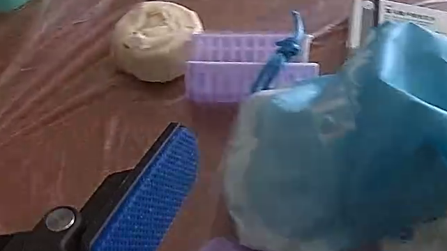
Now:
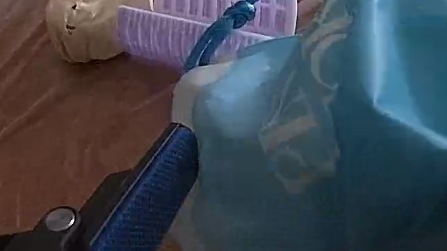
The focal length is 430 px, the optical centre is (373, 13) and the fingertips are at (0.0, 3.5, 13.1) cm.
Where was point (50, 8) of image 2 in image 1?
[115, 32]
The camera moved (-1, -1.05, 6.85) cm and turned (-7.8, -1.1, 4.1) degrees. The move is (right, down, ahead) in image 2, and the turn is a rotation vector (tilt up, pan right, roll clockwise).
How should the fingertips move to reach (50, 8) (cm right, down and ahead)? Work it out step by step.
In image 1: (115, 32)
Lens distortion: too large to triangulate
Depth by eye: about 15.0 cm
Right of the camera: about -14.2 cm
Down from the camera: about -0.2 cm
Offset = (right, down, depth) - fingertips = (-14.2, -0.2, 15.0) - (0.0, 3.5, 13.1) = (-14.2, -3.7, 1.9) cm
Would the fingertips close on that exact spot? no
